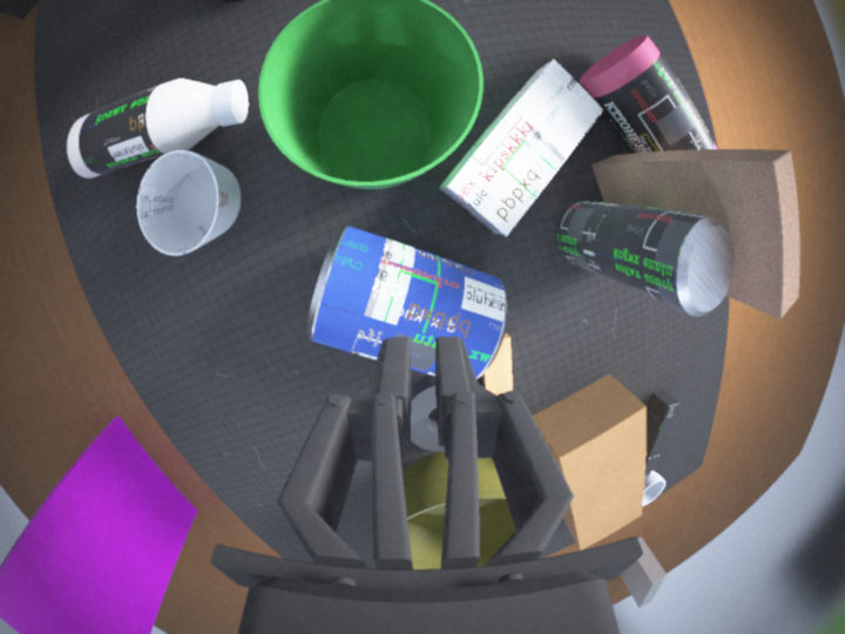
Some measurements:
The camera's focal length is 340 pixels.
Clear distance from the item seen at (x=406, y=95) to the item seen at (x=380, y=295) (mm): 24 millimetres
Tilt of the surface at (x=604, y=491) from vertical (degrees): 90 deg
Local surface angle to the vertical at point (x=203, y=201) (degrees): 90 deg
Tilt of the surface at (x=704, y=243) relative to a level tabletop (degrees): 1 deg
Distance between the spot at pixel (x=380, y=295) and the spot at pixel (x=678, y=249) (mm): 152 millimetres
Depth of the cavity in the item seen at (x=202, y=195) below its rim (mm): 44 millimetres
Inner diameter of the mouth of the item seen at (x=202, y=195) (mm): 64 millimetres
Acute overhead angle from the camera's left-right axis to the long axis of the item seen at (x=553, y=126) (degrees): 53 deg
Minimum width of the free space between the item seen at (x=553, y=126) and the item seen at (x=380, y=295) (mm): 28 millimetres
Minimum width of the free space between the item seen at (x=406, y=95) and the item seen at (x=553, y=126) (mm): 19 millimetres
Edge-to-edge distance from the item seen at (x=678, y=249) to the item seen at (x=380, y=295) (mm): 63 millimetres
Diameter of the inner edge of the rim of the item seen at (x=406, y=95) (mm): 85 millimetres
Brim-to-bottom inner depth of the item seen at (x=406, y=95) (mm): 107 millimetres
